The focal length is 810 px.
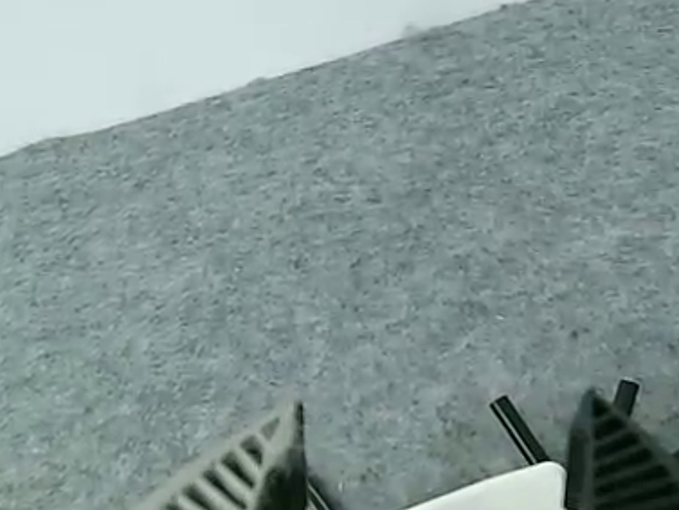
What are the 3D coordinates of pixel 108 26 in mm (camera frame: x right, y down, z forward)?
(-100, -100, 368)

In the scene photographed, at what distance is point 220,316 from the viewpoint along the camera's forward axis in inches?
11.51

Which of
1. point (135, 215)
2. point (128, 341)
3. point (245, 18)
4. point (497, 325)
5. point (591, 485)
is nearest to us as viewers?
point (591, 485)

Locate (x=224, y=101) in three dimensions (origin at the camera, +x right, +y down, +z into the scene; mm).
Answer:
(-53, -71, 387)

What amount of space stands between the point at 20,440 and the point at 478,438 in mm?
151

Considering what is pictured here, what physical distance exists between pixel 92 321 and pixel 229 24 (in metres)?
0.152

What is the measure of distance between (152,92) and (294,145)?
84 millimetres

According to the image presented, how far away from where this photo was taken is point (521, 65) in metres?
0.356

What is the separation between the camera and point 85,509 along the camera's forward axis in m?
0.249

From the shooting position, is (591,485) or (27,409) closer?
(591,485)

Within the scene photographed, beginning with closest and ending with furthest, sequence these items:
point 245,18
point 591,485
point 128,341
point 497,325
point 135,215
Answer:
point 591,485, point 497,325, point 128,341, point 135,215, point 245,18

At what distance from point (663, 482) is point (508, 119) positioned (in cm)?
24.9

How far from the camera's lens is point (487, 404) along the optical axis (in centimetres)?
24.2

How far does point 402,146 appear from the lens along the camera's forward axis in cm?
33.5

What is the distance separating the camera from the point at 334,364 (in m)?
0.265

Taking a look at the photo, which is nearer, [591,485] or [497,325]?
[591,485]

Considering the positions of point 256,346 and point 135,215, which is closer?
point 256,346

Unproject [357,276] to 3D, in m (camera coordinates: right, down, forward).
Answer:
(0.006, 0.008, 0.290)

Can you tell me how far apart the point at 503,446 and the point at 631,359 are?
4.8 cm

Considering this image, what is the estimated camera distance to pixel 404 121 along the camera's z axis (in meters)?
0.347

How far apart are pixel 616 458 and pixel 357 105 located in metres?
0.275

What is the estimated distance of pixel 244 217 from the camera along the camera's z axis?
327mm

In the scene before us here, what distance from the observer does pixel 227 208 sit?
333 mm
